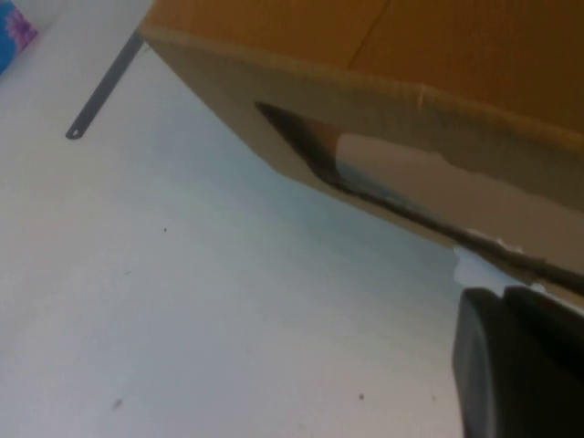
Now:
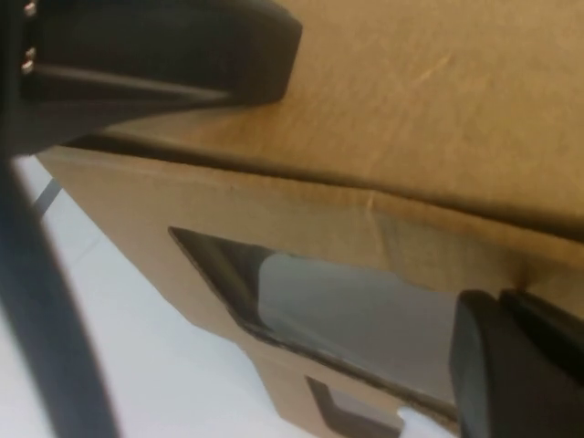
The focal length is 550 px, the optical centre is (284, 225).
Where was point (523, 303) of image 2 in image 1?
on the gripper
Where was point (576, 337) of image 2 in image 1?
on the gripper
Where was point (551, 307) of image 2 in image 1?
on the gripper
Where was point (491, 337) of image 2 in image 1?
on the gripper
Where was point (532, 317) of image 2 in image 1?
on the gripper
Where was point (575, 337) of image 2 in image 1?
on the gripper
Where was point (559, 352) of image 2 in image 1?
on the gripper
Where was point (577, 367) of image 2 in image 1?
on the gripper
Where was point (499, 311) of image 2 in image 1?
on the gripper
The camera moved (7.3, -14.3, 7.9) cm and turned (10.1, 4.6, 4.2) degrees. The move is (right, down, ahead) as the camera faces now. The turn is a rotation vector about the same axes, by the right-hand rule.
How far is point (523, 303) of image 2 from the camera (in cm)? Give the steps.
Match in image 1: it moves with the camera, so can't triangulate
Depth: about 10.1 cm
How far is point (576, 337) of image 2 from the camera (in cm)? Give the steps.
Match in image 1: it moves with the camera, so can't triangulate
Depth: about 8.5 cm
